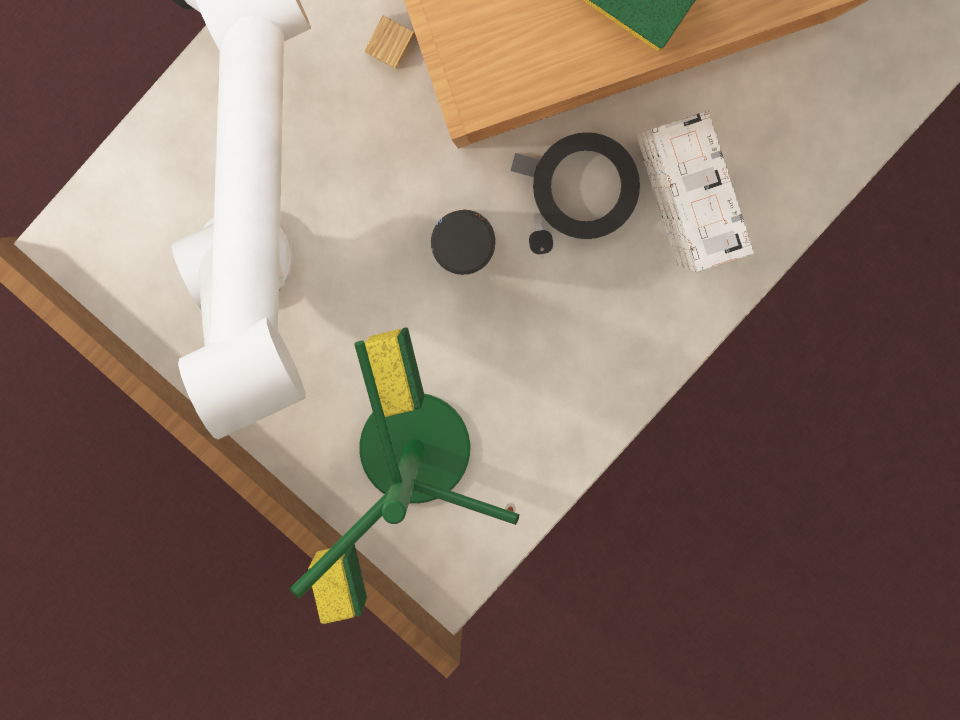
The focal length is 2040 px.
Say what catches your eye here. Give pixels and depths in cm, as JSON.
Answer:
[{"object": "sponge", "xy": [395, 371], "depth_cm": 186.5}, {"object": "box", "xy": [695, 193], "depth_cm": 197.7}]

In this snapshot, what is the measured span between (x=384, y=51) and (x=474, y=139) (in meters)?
0.134

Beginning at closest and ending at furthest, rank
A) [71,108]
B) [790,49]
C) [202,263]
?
[202,263]
[790,49]
[71,108]

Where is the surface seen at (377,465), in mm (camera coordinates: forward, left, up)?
(2208, 111, -114)

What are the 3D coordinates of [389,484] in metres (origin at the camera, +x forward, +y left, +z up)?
(2.210, 0.098, -0.135)

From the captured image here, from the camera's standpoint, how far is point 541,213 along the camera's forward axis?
2175mm

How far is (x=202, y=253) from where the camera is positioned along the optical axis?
2.022 metres

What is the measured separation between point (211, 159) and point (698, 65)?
0.534 meters

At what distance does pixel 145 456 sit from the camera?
2.966 meters

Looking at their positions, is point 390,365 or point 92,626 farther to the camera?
point 92,626

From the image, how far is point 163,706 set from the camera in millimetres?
2995

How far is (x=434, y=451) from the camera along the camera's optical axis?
7.239 feet

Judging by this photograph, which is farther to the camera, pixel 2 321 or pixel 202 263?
pixel 2 321

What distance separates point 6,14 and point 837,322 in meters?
1.275

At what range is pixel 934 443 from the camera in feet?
9.697

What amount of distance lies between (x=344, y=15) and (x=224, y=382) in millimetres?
573

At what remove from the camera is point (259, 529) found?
2.973m

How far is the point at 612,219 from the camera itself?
2175mm
